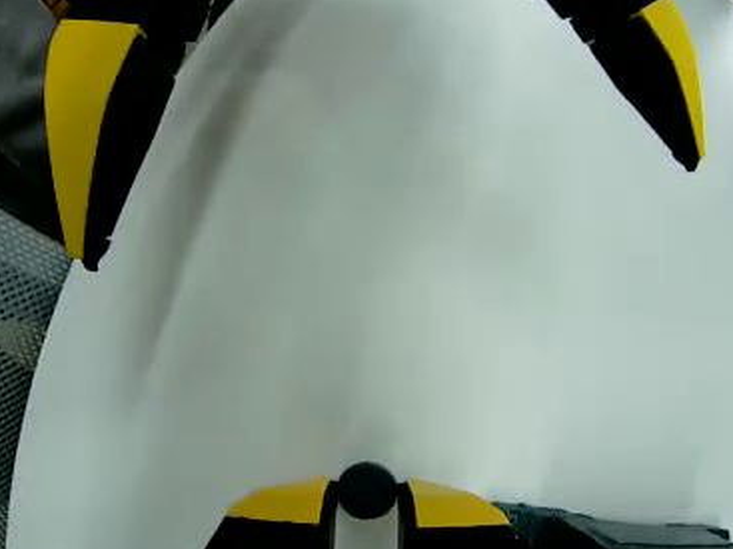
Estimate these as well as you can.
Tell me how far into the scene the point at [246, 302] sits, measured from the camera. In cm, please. 14.8 cm
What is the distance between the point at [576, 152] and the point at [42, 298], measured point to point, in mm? 250 mm
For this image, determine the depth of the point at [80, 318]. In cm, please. 14.3 cm
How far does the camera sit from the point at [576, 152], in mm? 172 mm
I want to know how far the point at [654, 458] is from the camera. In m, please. 0.134 m
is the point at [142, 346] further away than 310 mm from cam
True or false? false
